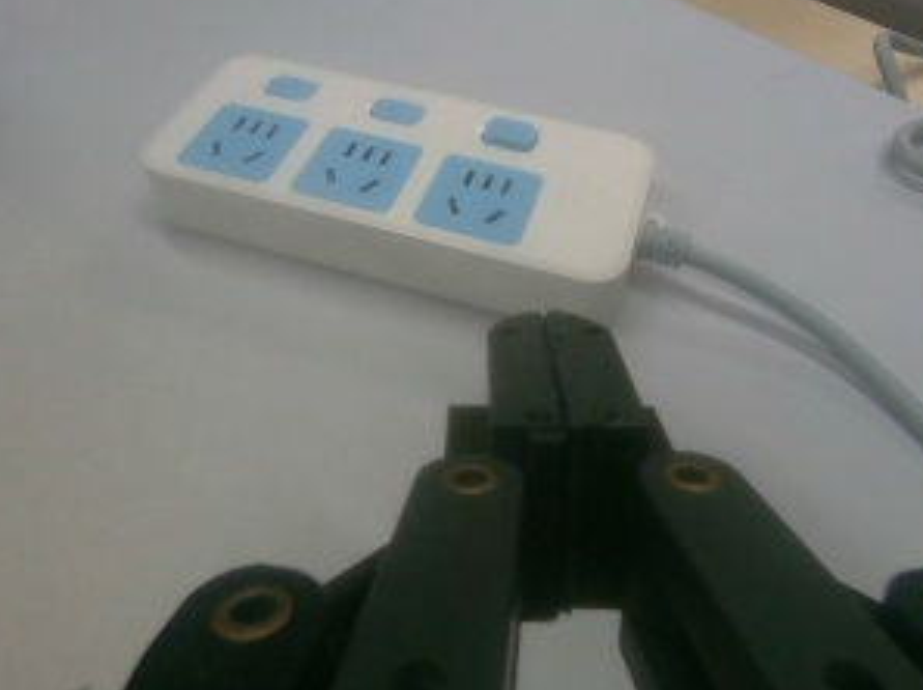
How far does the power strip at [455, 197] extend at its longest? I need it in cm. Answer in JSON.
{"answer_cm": 16.4}
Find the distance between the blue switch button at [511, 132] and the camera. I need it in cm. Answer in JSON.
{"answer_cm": 23.3}
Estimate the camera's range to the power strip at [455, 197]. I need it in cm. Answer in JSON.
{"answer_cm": 21.6}
